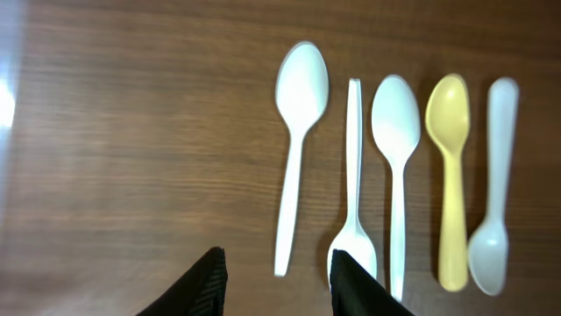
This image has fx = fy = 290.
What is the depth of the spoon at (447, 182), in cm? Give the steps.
True size ≈ 15.7 cm
Endpoints: (447, 75), (447, 290)
Size in the image = 290 − 75 = 215 px
Depth = focal length × true size / size in the image = 290 × 15.7 / 215 = 21.2 cm
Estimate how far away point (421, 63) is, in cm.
21.1
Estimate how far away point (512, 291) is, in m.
0.223
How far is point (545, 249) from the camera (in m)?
0.224
